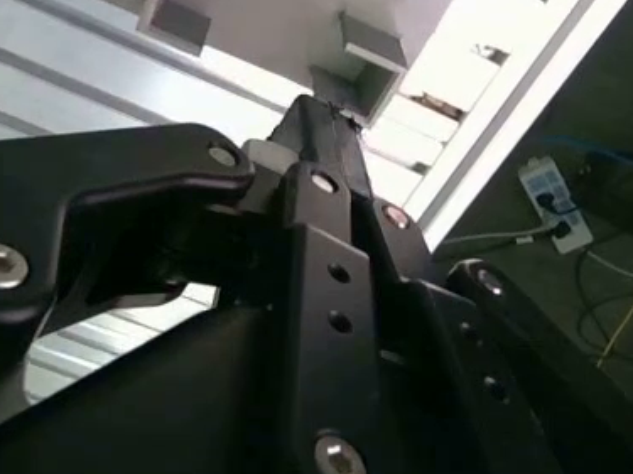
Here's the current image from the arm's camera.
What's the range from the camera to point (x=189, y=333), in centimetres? Approximately 8.1 cm.
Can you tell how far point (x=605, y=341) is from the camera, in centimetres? Approximately 163.3 cm.
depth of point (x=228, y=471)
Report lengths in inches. Approximately 2.7 in.
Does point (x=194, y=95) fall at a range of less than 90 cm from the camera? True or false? True.
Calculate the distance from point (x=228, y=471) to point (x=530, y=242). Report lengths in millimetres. Approximately 1468 mm.
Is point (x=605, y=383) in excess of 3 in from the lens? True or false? True.
